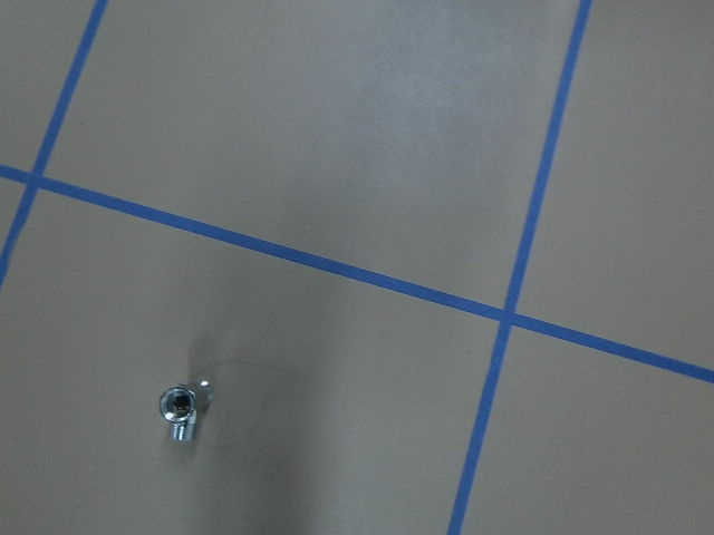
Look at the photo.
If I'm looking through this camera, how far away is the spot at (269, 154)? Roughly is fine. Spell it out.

Four hundred twenty-nine millimetres

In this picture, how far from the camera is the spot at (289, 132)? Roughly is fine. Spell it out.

Four hundred thirty-two millimetres

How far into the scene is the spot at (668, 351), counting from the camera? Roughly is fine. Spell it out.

Four hundred twenty-three millimetres

